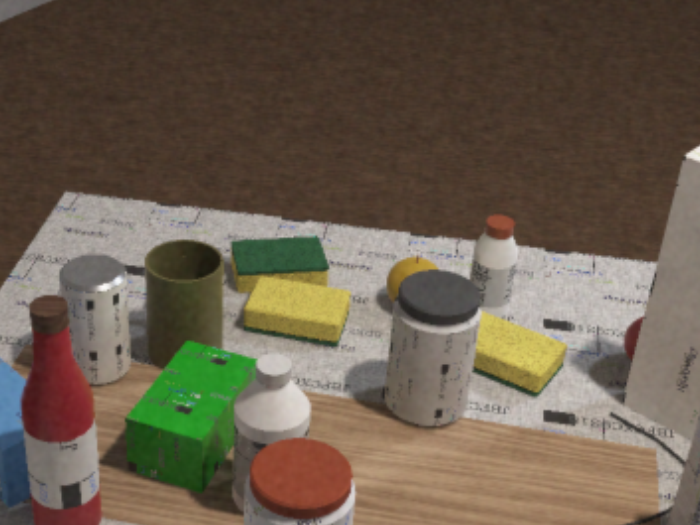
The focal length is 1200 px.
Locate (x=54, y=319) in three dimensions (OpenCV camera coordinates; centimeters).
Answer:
(-22.9, 4.5, 91.8)

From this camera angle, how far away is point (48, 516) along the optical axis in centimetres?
101.1

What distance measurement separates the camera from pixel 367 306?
4.471ft

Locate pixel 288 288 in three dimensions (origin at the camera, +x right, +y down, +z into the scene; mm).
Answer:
(-68, 29, 1327)

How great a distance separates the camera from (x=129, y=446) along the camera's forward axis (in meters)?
1.090

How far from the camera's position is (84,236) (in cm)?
144.7

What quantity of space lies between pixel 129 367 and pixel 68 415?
27.7 cm

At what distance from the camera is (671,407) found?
3.951 feet

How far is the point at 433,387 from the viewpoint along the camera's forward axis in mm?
1159

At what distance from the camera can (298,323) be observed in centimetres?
128.5

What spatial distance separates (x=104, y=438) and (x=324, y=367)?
0.248 metres

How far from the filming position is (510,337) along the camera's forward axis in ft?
4.193
